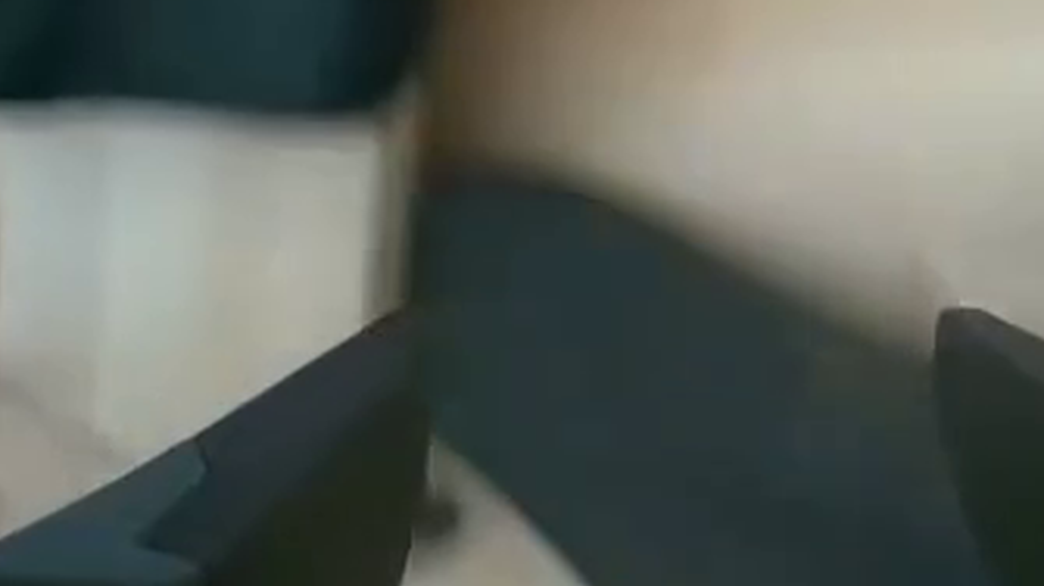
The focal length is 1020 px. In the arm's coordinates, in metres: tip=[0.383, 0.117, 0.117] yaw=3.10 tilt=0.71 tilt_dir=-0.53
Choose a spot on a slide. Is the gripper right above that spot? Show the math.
Slide: pixel (584, 319)
Going straight down, the gripper lands at: (1031, 235)
Offset right in the image ≈ -0.104 m
Offset up in the image ≈ -0.027 m
Image right, in the arm's axes = (cos(yaw), sin(yaw)) = (cos(3.10), sin(3.10)) = (-0.999, 0.042)
Image up, in the arm's axes = (-sin(yaw), cos(yaw)) = (-0.042, -0.999)
Move = offset right × image right + offset up × image up = -0.104 × (-0.999, 0.042) + (-0.027) × (-0.042, -0.999) = (0.105, 0.023) m
Goal = tip + move = (0.383, 0.117) + (0.105, 0.023) = (0.488, 0.140) m
Distance to move = √(0.105² + 0.023²) = 0.107 m
Lined up (within 0.02 m)? 0.107 ≥ 0.02, so no
